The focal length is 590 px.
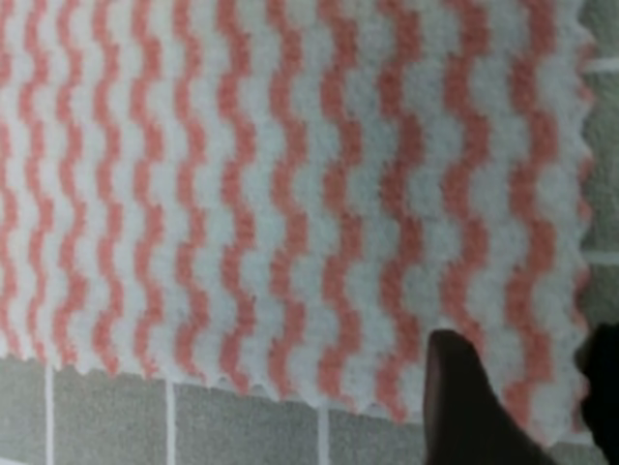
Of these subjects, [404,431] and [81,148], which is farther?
[81,148]

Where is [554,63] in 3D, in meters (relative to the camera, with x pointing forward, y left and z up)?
(0.123, -0.053, 0.039)

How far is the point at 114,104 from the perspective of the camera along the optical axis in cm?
17.2

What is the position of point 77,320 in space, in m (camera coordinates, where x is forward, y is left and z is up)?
(0.182, 0.068, -0.022)

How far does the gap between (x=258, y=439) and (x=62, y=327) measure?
0.074 meters

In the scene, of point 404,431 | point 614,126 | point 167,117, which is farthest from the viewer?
point 167,117

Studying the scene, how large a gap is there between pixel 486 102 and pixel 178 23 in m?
0.086

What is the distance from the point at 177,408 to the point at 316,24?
0.110 meters

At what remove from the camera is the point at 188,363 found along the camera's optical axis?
165mm

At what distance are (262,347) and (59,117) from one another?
0.313 feet

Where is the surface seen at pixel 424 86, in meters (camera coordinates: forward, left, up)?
(0.135, -0.028, 0.037)

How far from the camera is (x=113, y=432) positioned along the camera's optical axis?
17.8 centimetres

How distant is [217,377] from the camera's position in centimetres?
16.1

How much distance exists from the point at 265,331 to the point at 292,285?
15 millimetres

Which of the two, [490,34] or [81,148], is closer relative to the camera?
[490,34]

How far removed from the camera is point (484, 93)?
0.425 feet

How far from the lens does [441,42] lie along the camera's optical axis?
133 mm

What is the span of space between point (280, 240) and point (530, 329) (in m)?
0.063

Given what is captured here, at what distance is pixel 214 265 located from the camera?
0.160m

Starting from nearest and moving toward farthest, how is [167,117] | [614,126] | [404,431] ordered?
[614,126]
[404,431]
[167,117]

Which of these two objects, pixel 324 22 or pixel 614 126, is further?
pixel 324 22

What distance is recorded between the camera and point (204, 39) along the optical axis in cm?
15.8

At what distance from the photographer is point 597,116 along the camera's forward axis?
12.1cm
